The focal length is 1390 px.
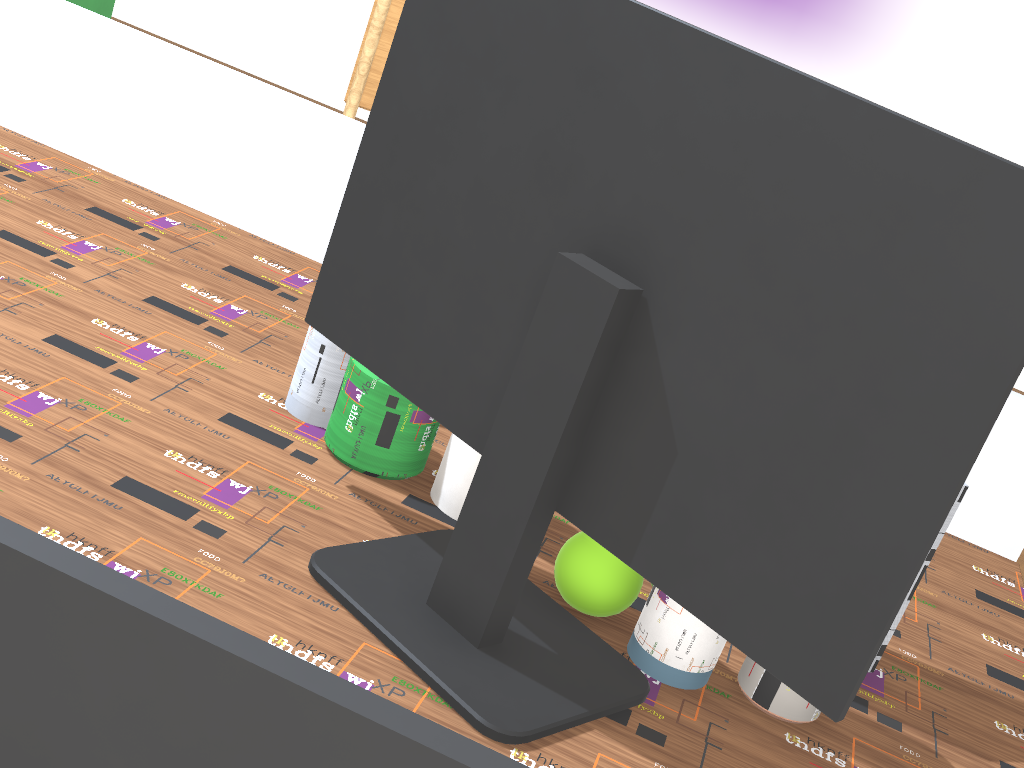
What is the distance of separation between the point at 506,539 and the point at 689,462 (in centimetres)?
14.2

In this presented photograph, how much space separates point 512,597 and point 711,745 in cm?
17.2

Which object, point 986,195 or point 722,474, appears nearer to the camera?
point 986,195

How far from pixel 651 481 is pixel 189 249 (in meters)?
0.805

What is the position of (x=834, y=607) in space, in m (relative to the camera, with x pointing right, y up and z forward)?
(0.184, -0.128, 0.796)

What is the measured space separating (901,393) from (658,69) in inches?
10.07

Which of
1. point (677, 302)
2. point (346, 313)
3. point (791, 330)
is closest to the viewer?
point (791, 330)

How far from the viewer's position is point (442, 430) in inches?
51.22

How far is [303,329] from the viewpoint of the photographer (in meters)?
1.417

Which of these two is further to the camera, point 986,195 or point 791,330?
point 791,330

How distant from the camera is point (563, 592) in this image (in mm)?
1052

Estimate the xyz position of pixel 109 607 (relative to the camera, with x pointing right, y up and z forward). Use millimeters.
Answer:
(-185, -103, 642)

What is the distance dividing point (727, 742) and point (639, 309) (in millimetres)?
316

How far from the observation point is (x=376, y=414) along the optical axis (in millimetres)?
1135

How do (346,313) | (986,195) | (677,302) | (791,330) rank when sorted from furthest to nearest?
(346,313) > (677,302) > (791,330) > (986,195)

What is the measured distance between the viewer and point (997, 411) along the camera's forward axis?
28.86 inches

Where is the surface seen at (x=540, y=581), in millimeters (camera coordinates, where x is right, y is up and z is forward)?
(22, -155, 1092)

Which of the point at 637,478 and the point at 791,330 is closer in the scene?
the point at 791,330

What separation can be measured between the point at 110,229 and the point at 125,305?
211 mm

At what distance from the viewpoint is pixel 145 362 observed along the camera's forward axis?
121.2 centimetres

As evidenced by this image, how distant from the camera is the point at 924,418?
0.757 meters

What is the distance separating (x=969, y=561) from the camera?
1.467m

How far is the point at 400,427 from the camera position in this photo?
113.9cm
